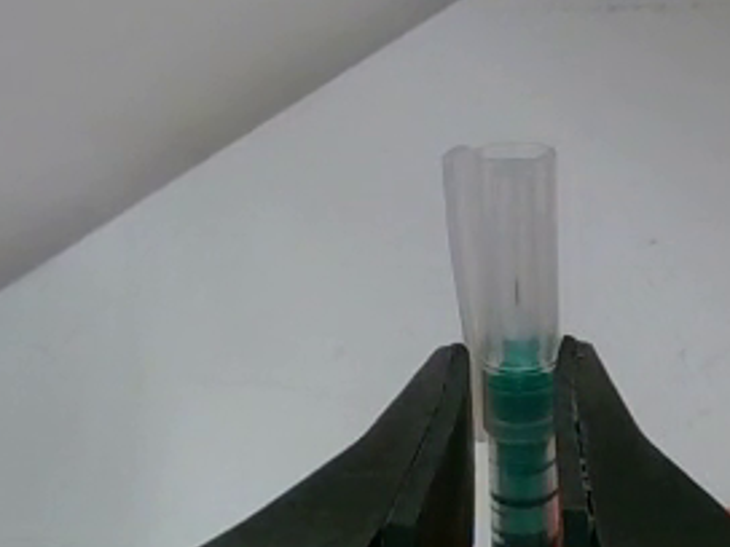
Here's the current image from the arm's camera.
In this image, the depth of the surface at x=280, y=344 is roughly 20.1 inches.
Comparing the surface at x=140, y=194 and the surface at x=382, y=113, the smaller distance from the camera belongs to the surface at x=382, y=113.
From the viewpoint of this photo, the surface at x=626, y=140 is 18.8 inches away.
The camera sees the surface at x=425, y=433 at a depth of 4.2 inches.
